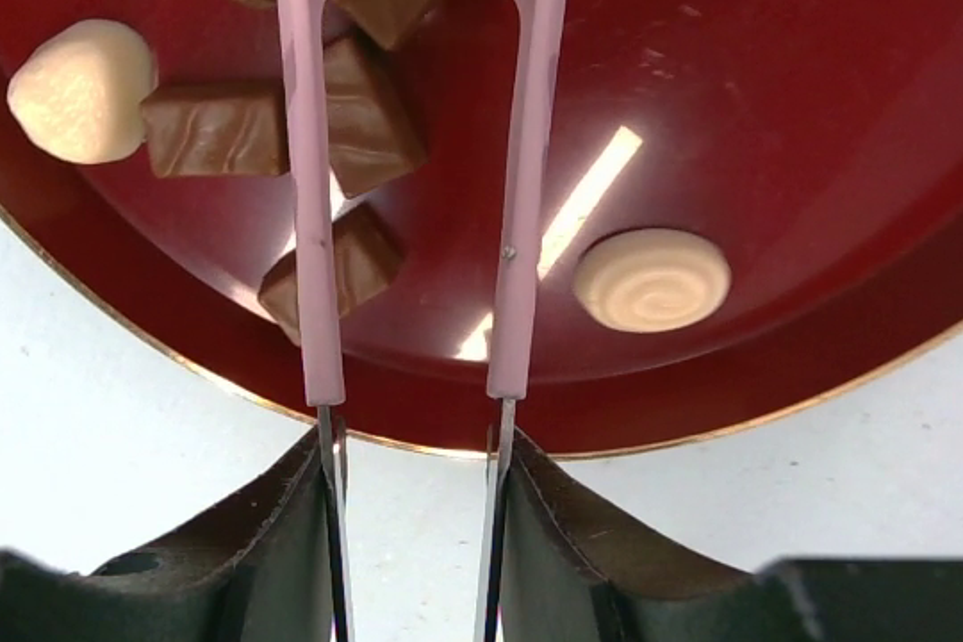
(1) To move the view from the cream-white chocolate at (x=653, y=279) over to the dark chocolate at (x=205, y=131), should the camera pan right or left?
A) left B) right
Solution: A) left
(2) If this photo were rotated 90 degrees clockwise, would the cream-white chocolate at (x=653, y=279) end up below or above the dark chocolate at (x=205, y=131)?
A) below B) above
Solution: A) below
